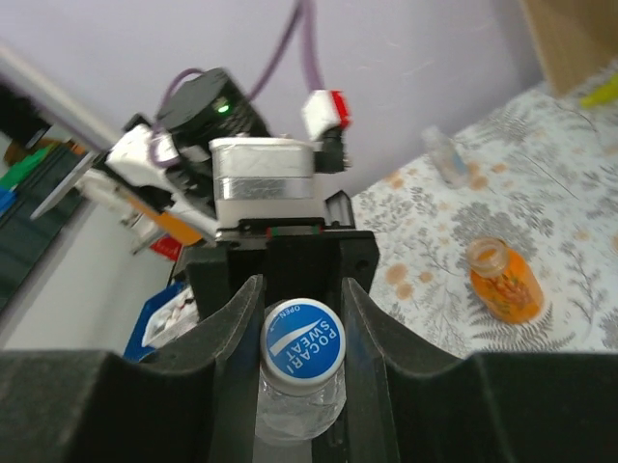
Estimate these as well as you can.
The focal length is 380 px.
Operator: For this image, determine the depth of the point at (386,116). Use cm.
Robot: 74.5
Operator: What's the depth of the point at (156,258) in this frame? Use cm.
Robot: 309.8
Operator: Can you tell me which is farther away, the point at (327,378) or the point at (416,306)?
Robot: point at (416,306)
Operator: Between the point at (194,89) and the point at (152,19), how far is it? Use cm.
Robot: 50.8
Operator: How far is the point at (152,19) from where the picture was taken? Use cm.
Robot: 62.5
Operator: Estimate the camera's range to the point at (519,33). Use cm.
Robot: 65.4
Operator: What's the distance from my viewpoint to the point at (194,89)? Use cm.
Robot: 23.7
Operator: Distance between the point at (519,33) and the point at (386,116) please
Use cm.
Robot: 26.0
